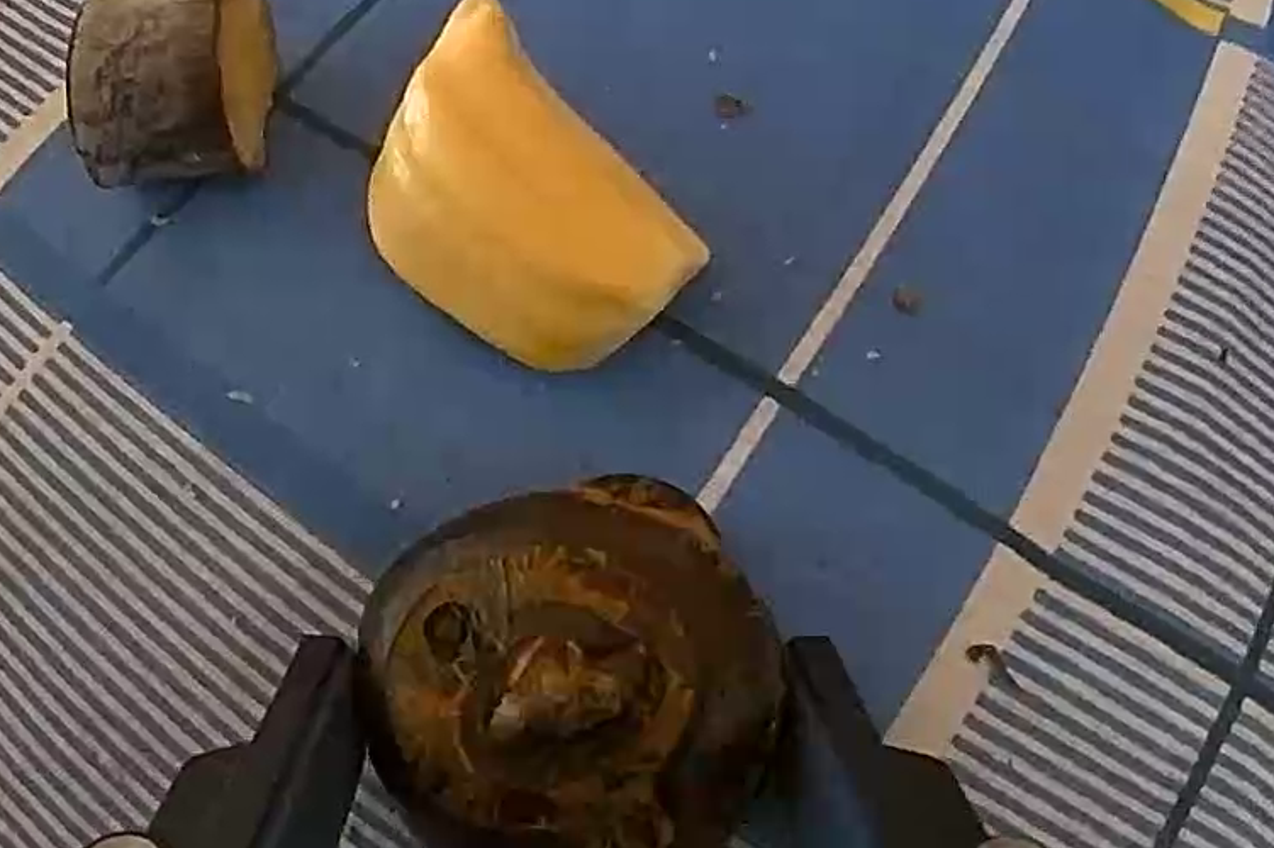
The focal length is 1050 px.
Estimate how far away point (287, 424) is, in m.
0.143
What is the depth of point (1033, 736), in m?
0.118
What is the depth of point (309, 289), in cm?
15.1
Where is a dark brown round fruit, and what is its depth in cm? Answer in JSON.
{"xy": [570, 694], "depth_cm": 9.8}
